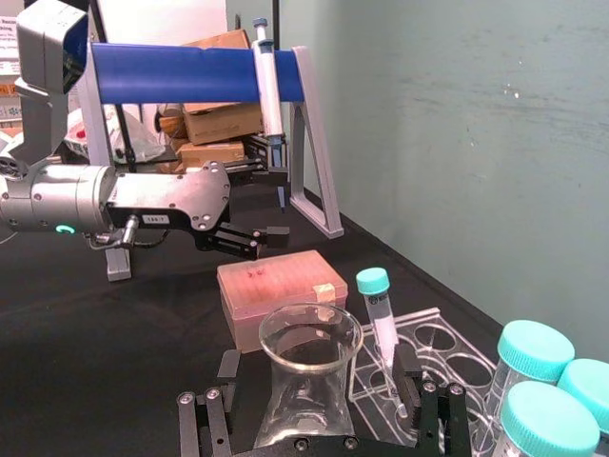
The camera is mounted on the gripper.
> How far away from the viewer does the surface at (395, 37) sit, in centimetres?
approximately 98.1 cm
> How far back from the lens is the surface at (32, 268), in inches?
approximately 19.1 in
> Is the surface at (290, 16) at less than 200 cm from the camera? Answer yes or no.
yes
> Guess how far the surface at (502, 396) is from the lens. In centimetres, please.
approximately 21.0 cm
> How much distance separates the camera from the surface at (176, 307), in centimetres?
approximately 41.6 cm
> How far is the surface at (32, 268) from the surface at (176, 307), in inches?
approximately 8.9 in
